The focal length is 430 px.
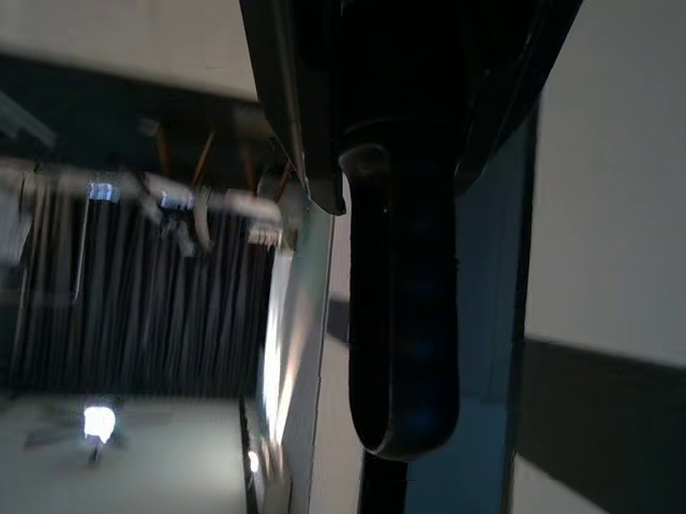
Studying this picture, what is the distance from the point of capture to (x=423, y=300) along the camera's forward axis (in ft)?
0.215

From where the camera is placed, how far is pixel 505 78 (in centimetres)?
6.6

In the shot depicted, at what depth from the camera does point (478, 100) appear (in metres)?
0.069

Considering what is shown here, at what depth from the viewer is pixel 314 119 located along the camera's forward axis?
0.071m

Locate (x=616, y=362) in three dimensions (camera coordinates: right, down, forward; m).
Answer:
(0.404, 0.149, 0.633)

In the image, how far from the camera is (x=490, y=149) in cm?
8.0

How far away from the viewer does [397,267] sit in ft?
0.219

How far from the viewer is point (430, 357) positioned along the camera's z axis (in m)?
0.065

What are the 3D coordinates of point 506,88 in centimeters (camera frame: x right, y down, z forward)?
(2.6, -2.8, 6.8)

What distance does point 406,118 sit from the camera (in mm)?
69

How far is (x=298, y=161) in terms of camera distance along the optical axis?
3.29 inches
